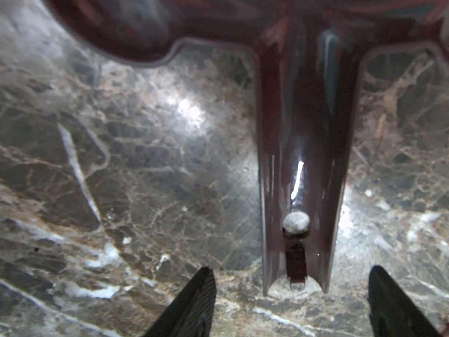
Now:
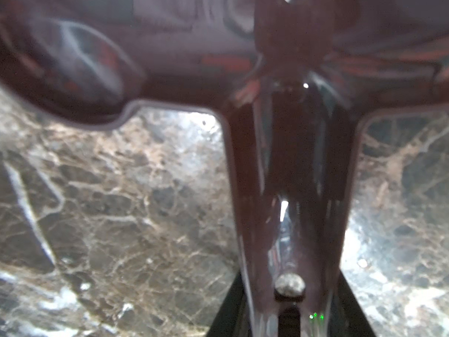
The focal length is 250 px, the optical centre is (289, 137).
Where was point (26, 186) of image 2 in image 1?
[76, 145]
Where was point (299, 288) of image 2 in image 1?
moved
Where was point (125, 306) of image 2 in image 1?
[163, 257]
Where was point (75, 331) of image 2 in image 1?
[117, 287]
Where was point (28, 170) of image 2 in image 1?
[78, 130]
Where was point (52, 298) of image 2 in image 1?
[96, 256]
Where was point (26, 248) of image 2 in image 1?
[75, 207]
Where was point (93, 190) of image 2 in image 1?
[136, 144]
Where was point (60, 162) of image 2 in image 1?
[107, 119]
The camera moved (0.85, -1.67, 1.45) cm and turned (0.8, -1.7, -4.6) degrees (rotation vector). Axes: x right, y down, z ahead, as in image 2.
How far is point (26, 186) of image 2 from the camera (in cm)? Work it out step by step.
Same point in image 1: (76, 145)
Lens distortion: small
Corrected for the turn = (76, 145) rotated by (-0.8, 1.7, 4.6) degrees = (88, 132)
Disparity in x = 88 - 26 = 62 px
Pixels from centre = 88 - 289 = -201 px
Depth = (focal length * move right - pixels from centre * move ahead) / disparity = (250 * 0.85 - (-201) * 1.45) / 62 = (212.5 - (-291.45)) / 62 = 503.95 / 62 = 8.1 cm
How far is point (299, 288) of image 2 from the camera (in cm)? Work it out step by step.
Same point in image 1: it moved, so can't triangulate
Depth by eye ~ 8.0 cm
